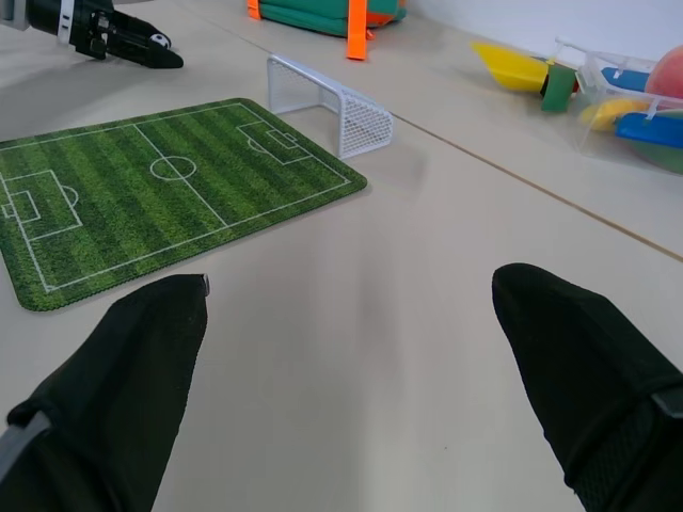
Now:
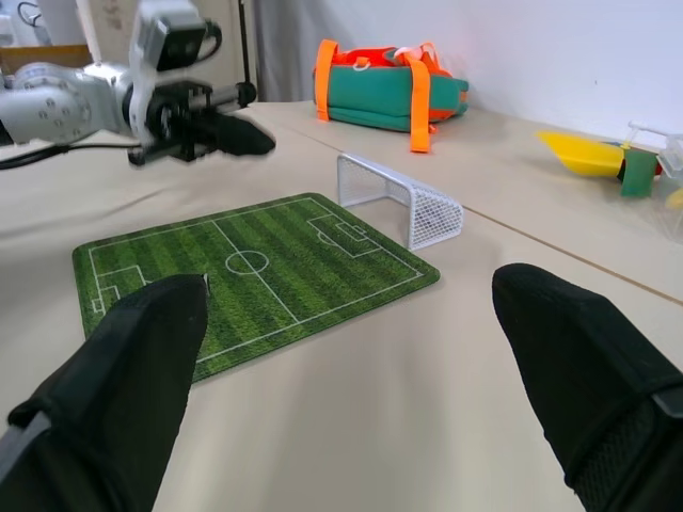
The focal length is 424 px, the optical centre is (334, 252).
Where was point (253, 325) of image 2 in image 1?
[181, 229]
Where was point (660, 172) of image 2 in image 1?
[576, 89]
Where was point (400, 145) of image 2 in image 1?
[336, 51]
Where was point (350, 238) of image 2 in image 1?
[281, 145]
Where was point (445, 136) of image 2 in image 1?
[382, 43]
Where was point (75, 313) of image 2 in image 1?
out of view
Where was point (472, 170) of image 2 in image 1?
[406, 80]
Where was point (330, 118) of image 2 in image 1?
[261, 17]
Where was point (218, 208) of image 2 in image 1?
[139, 113]
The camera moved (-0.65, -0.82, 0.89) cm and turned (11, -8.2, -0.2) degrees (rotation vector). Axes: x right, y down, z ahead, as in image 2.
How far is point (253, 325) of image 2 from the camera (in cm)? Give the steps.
Same point in image 1: (181, 229)
Lens distortion: small
Without the rotation = (181, 229) rotated by (-11, 8.2, 0.2) degrees = (246, 310)
Shift in y = 310 - 325 = -15 px
Pixels from centre = 310 - 252 = 58 px
Depth = (focal length * move down - pixels from centre * move ahead) / shift = (424 * (-0.82) - 58 * 0.89) / (-15) = (-347.68 - 51.62) / (-15) = -399.3 / (-15) = 26.6 cm
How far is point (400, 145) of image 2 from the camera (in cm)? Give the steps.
Same point in image 1: (336, 51)
Lens distortion: small
Without the rotation = (336, 51) rotated by (-11, 8.2, 0.2) degrees = (396, 142)
Shift in x = 396 - 400 = -4 px, too small to triangulate
Depth ≈ 61.4 cm
